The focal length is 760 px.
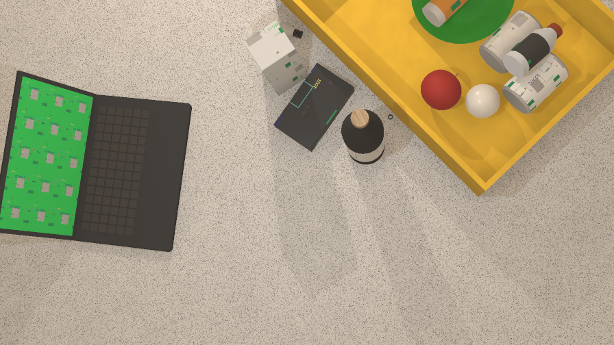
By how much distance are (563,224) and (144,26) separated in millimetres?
957

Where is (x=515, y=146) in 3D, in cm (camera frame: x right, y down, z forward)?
(41.4, -5.1, 149.9)

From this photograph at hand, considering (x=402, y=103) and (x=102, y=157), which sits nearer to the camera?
(x=402, y=103)

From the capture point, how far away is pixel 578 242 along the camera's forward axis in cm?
146.7

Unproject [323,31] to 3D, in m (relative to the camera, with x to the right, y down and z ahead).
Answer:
(0.032, -0.272, 1.458)

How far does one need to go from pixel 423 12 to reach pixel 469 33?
0.10 m

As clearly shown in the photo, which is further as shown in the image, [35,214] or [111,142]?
[111,142]

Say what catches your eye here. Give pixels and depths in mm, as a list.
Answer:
- box (276, 57): 1366 mm
- bulb (290, 30): 1555 mm
- ball (482, 100): 1452 mm

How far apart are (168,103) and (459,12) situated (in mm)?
625

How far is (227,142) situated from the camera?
1.57m

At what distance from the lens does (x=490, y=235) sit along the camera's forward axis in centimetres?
148.7

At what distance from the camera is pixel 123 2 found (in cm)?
163.3

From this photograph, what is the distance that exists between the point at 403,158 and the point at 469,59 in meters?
0.24

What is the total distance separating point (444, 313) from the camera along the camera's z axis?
4.851 ft

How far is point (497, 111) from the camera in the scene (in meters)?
1.51

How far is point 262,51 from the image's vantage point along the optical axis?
137.0 centimetres

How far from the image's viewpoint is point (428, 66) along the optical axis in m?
1.54
